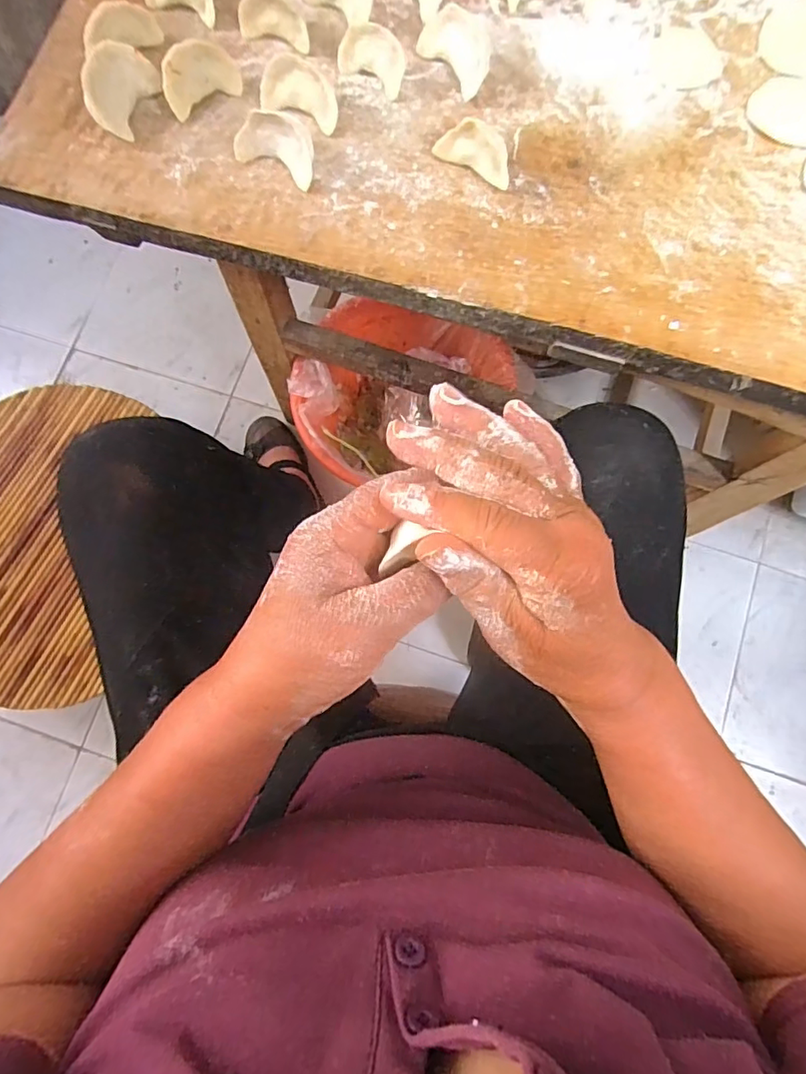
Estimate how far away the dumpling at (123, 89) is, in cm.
39.4
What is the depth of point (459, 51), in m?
0.392
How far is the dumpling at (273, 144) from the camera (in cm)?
38.4
